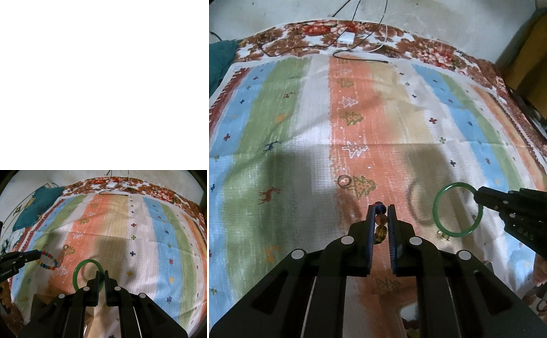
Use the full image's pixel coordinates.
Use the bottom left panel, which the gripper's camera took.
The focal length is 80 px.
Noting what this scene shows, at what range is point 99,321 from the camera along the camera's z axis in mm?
138

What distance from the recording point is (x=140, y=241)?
22.6 cm

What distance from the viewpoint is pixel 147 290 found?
16.1cm

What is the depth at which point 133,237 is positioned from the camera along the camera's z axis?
23.8 cm

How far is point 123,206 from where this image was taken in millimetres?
337

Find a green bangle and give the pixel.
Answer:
[79, 267]

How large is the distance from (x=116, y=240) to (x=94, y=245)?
70 millimetres

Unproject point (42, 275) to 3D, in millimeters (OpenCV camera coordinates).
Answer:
(-208, 72, 205)

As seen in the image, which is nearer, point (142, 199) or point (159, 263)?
point (159, 263)

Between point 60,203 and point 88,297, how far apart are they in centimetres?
67.7

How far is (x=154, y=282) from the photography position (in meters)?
0.167

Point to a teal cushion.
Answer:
(37, 206)

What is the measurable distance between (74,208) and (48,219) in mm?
186

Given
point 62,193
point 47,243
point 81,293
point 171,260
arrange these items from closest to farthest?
1. point 81,293
2. point 171,260
3. point 47,243
4. point 62,193

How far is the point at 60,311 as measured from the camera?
4.6 centimetres

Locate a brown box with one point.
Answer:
(38, 304)

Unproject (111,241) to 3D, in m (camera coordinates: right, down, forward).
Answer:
(0.026, -0.039, 0.240)

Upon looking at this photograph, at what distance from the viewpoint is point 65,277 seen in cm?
20.1

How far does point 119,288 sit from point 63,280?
0.585ft

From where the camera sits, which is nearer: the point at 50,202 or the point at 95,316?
the point at 95,316
